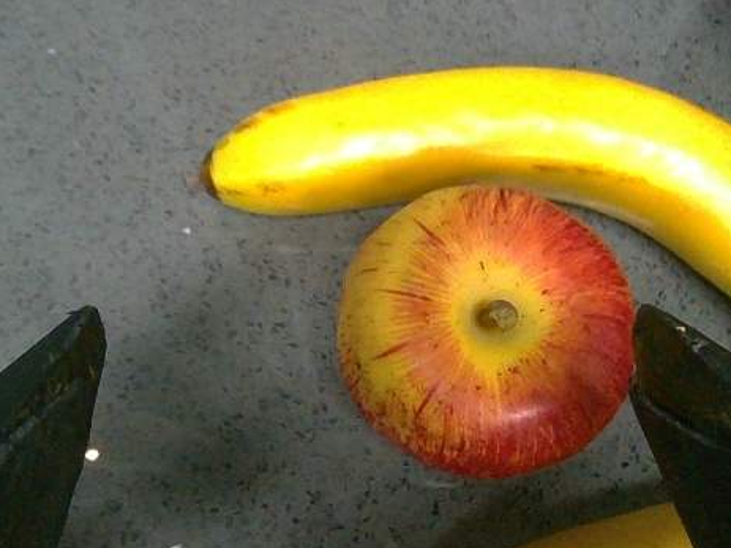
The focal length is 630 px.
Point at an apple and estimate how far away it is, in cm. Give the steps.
Location: (487, 305)
Opposite edges: (486, 187), (486, 477)
Span in pixels = 477 − 187 = 290 px
Physical span ≈ 6.4 cm
Depth = focal length × physical span / span in pixels = 630 × 6.4 / 290 = 13.9 cm
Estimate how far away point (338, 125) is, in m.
0.19
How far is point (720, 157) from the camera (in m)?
0.17
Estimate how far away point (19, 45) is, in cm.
26.0
